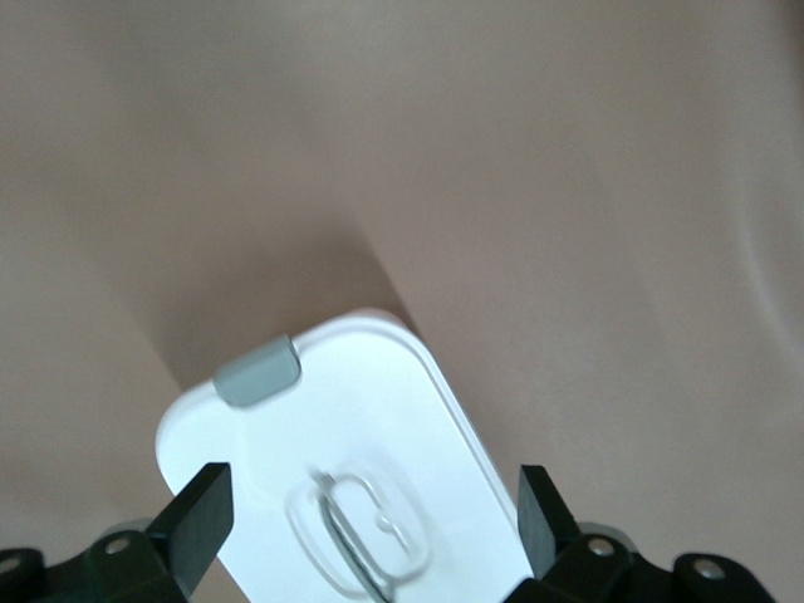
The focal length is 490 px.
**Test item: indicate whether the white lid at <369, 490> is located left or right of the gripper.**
I'd say left.

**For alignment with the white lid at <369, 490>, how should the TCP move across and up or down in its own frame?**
Shift 0.7 in left and 4.1 in down.

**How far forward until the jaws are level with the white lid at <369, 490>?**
About 8.5 in along the axis.

